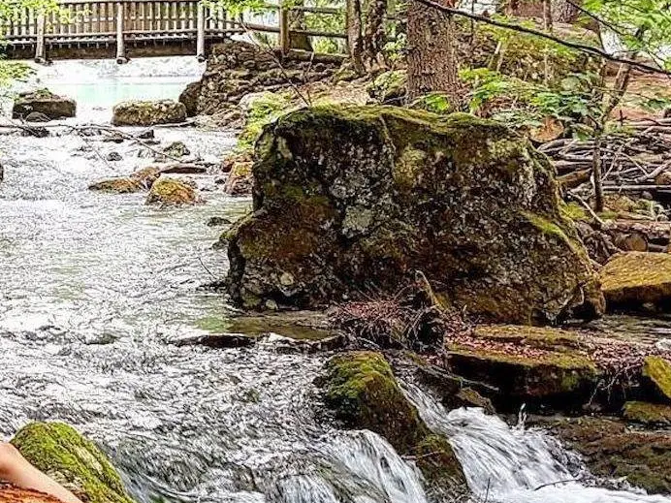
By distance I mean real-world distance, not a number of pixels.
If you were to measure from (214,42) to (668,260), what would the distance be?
82.6ft

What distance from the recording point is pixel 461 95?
11888 mm

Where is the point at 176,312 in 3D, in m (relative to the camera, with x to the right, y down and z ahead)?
(-1.53, 0.59, 9.77)

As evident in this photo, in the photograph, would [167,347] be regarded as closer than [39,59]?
Yes

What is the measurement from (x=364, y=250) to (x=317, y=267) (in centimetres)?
49

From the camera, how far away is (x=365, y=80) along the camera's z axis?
25.9m

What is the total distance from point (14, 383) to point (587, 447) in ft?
13.8

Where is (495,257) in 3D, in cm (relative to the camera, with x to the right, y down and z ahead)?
(153, 6, 993)

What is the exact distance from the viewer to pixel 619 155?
1454 centimetres

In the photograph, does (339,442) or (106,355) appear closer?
(339,442)

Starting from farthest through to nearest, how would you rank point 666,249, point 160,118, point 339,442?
point 160,118
point 666,249
point 339,442

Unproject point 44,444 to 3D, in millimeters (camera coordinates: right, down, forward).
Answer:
(-1280, 848, 4398)

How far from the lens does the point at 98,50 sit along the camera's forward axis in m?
33.5

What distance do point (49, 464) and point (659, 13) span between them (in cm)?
393

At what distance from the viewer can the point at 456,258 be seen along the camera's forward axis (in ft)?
32.7

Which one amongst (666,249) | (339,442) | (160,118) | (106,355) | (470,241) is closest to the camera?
(339,442)

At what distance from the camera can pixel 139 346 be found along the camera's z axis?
8.64 meters

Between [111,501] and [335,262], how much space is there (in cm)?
573

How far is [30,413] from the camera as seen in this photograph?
6843 mm

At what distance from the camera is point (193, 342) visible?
345 inches

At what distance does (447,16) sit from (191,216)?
562 centimetres

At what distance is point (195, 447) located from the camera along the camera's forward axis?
21.9 feet
